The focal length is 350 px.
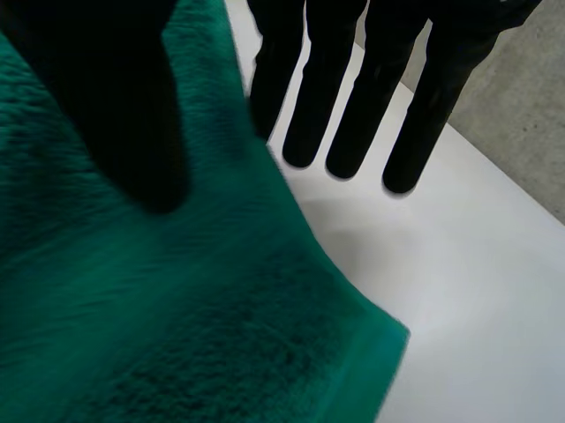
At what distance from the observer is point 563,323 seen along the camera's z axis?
0.727 ft

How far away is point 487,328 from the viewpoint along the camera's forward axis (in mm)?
201

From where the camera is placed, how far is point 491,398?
0.17 metres

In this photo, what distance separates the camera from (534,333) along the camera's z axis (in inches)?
8.16

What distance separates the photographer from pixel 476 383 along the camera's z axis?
173mm

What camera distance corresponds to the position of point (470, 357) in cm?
18.3

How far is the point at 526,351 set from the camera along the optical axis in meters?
0.20

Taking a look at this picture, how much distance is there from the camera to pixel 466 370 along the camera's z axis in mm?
177

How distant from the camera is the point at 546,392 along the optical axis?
179mm
